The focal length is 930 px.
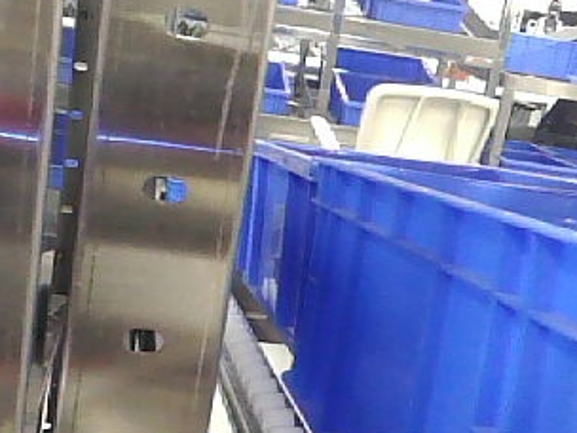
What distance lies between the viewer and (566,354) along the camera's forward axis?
0.900ft

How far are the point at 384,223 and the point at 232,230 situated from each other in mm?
139

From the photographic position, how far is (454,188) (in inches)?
26.11

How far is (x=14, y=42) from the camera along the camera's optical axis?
0.802 feet

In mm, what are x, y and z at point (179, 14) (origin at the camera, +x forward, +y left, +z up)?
(264, 31, 57)

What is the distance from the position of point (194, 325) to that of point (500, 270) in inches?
4.10

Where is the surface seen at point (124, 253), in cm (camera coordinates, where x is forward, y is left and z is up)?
(28.1, 5.0, -1.1)

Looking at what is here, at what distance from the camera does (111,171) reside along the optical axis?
27.1 centimetres

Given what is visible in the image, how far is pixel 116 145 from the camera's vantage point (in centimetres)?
26.7

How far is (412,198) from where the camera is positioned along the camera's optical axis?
0.373 m

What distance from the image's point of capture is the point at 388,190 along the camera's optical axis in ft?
1.351

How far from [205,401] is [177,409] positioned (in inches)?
0.49

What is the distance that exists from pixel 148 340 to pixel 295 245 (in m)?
0.315

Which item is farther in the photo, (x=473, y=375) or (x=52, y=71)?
(x=473, y=375)

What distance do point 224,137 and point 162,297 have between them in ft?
0.177

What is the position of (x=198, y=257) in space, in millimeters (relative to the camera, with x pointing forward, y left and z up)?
(291, 28, -13)

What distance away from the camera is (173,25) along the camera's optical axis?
265mm

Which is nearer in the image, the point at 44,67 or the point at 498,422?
the point at 44,67

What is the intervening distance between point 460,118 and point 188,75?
172.4cm

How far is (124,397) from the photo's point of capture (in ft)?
0.979
